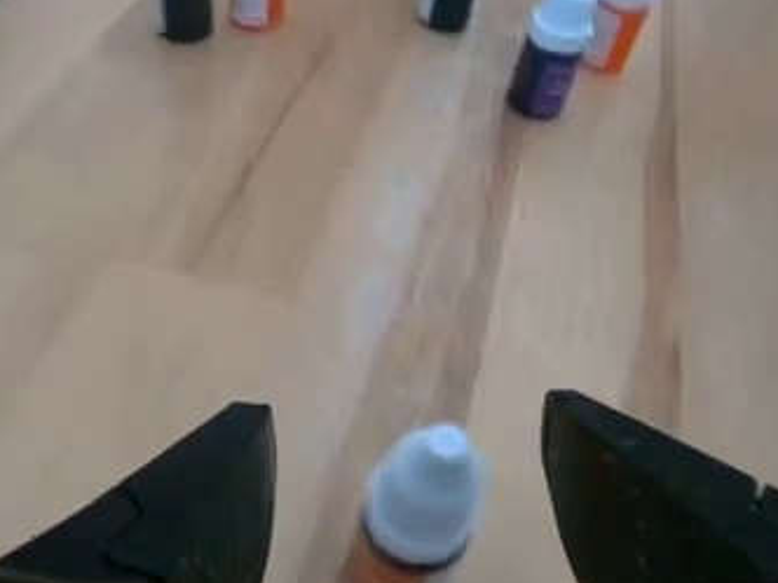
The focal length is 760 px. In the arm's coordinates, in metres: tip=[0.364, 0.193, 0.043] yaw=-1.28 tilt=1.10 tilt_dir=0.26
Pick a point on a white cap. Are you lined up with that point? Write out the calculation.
White cap: at (425, 483)
Going straight down, the gripper lands at: (405, 445)
Gap right in the image ≈ 0.003 m
Gap up in the image ≈ -0.005 m
Image right, in the arm's axes = (cos(yaw), sin(yaw)) = (cos(-1.28), sin(-1.28)) = (0.287, -0.958)
Image up, in the arm's axes = (-sin(yaw), cos(yaw)) = (0.958, 0.287)
Move = gap right × image right + gap up × image up = 0.003 × (0.287, -0.958) + (-0.005) × (0.958, 0.287) = (-0.004, -0.004) m
Goal = tip + move = (0.364, 0.193) + (-0.004, -0.004) = (0.360, 0.189) m
Distance to move = √((-0.004)² + (-0.004)²) = 0.006 m
Lined up (within 0.02 m)? 0.006 < 0.02, so yes
